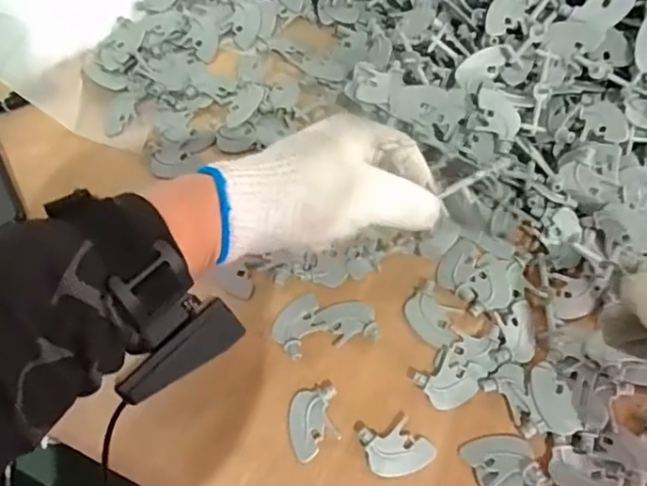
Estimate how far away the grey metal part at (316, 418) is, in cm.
37.5
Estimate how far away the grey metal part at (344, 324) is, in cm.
40.8
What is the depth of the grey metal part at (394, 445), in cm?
36.6
